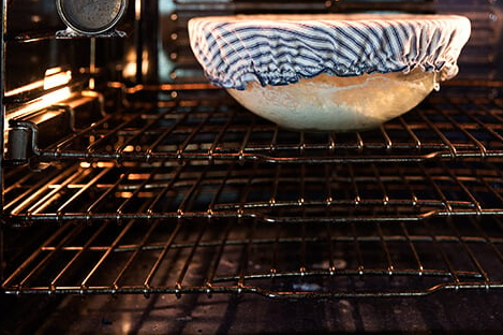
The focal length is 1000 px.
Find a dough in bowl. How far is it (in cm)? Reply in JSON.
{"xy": [328, 63], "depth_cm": 81.0}
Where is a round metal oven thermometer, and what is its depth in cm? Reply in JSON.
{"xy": [91, 0], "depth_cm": 84.7}
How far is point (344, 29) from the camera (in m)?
0.81
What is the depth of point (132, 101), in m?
1.10
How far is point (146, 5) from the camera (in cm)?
109.6
